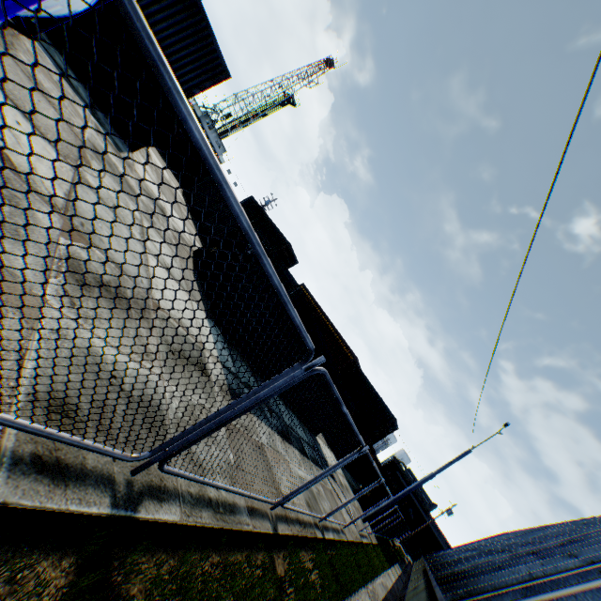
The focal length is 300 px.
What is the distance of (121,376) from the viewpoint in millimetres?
3664

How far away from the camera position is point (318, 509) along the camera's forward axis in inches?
366

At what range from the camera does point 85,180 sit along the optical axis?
6.01 meters

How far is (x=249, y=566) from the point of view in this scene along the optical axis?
4.31m

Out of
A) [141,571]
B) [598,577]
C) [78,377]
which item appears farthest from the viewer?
[598,577]

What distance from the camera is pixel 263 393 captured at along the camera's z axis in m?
3.06

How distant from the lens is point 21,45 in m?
6.76

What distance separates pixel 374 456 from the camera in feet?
91.6

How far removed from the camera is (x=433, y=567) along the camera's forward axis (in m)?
13.2

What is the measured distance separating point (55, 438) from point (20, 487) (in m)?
0.33

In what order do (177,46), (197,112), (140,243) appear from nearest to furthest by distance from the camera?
1. (140,243)
2. (177,46)
3. (197,112)

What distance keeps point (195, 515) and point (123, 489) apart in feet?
3.88

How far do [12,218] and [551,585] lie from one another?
8831 millimetres

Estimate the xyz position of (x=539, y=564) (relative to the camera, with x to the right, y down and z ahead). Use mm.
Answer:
(5257, 5814, 6609)

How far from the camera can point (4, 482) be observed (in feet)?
6.32

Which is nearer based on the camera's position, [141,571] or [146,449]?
[141,571]

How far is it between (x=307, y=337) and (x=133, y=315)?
11.2 feet

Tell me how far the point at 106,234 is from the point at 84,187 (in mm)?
1143

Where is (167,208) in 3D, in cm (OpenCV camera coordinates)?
(-586, -408, 1324)

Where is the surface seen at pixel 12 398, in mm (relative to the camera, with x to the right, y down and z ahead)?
(-2172, 741, 2268)

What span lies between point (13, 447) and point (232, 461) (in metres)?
3.78

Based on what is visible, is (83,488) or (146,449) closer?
(83,488)

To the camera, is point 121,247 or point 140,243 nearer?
point 121,247
